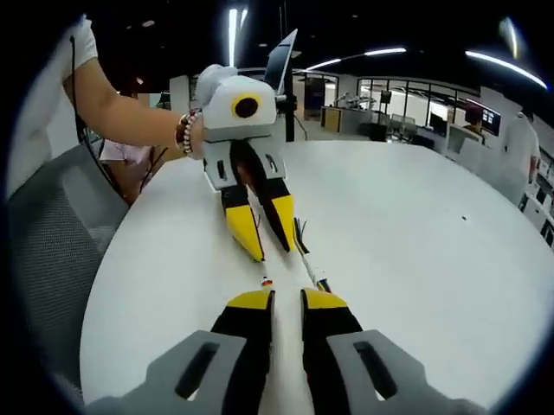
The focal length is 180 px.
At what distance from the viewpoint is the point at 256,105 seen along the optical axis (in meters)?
0.154

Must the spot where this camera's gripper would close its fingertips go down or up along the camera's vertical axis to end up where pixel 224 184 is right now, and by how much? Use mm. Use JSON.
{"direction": "up", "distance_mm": 79}

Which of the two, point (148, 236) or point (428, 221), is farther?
point (428, 221)

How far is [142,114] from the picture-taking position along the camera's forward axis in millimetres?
199

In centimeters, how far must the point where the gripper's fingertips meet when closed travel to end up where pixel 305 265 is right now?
4.2

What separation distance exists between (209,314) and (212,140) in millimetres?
166

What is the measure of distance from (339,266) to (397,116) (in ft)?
17.482

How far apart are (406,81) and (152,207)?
251.63 inches

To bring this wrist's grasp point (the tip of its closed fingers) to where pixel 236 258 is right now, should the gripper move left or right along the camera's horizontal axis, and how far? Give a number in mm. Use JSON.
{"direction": "left", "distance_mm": 58}

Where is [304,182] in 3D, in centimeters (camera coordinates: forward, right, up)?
(31.8, 3.7, 4.8)

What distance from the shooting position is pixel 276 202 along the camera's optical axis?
0.539 feet

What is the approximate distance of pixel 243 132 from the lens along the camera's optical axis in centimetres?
17.8

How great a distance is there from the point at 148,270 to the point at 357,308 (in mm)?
212

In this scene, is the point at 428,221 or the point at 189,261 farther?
the point at 428,221

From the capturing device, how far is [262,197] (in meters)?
0.174

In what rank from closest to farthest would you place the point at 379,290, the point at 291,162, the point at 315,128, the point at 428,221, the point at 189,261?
the point at 379,290, the point at 189,261, the point at 428,221, the point at 291,162, the point at 315,128

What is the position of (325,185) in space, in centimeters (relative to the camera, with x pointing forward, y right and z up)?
(31.0, 7.4, 4.3)

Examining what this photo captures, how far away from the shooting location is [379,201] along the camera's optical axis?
26.7 centimetres

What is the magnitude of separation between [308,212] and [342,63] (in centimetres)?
666.4

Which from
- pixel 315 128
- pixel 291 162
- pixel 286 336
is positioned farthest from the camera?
pixel 315 128

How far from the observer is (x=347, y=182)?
0.319m

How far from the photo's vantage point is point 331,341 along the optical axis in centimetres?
5.3

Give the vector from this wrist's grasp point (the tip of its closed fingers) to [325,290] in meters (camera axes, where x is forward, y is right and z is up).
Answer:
(0.010, 0.023, -0.012)

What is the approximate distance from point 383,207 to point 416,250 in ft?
0.313

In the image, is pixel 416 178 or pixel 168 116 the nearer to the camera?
pixel 168 116

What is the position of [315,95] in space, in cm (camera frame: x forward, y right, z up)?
(489.9, 102.4, 363.0)

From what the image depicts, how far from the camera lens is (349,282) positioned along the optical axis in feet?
0.493
